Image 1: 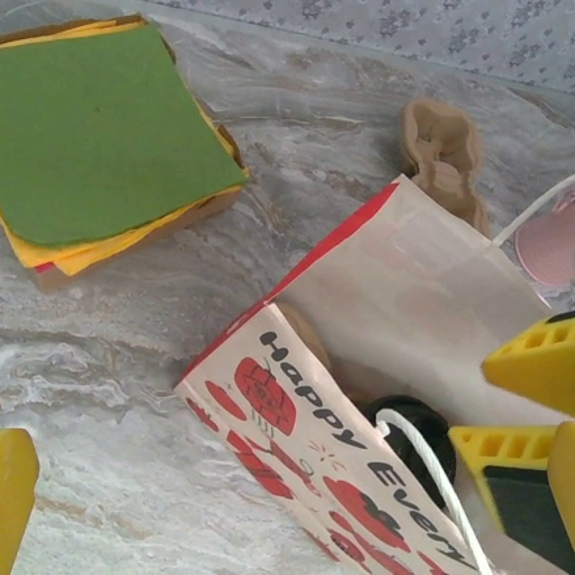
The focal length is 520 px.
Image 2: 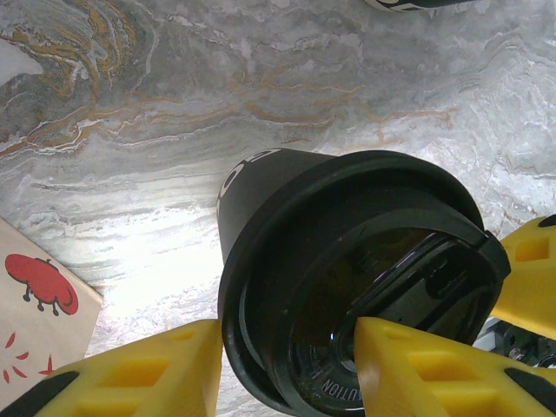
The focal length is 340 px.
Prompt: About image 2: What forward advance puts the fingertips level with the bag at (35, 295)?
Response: Approx. 4.0 centimeters.

